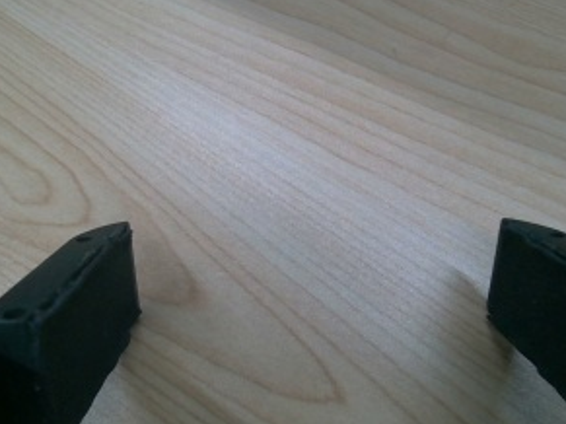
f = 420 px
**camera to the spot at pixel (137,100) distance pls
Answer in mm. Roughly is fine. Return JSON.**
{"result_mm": 130}

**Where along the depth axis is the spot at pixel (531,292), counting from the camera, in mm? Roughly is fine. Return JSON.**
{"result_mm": 74}

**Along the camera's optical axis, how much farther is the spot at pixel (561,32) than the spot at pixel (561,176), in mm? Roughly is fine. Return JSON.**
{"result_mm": 28}

